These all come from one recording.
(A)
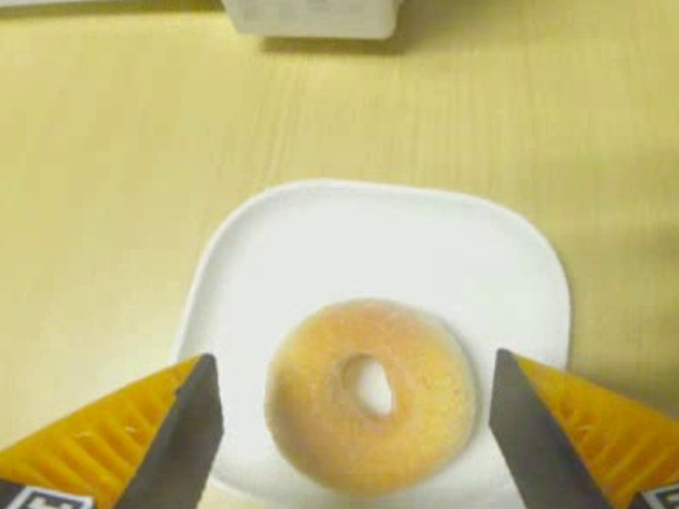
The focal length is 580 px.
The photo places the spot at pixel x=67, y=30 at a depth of 0.312 m.
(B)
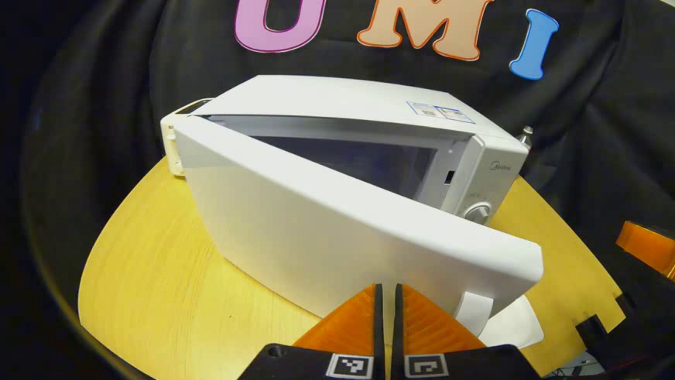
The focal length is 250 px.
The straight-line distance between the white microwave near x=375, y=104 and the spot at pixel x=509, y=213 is 0.439 m.
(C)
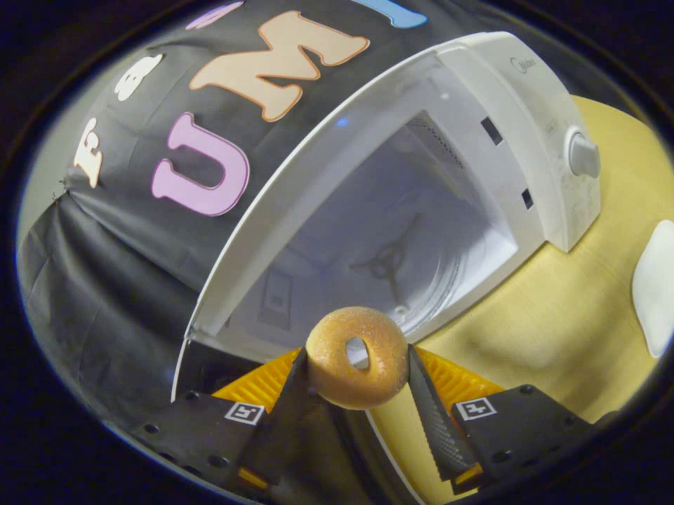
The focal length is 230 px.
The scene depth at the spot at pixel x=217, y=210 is 0.564 m.
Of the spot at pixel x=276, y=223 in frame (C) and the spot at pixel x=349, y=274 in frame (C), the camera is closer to the spot at pixel x=276, y=223 in frame (C).
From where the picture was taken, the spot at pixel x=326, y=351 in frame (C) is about 0.121 m away.
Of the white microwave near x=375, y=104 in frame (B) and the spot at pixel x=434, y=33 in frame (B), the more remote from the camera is the spot at pixel x=434, y=33 in frame (B).
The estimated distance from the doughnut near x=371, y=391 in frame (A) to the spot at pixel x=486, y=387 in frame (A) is 0.045 m.
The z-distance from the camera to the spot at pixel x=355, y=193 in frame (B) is 0.140 m.
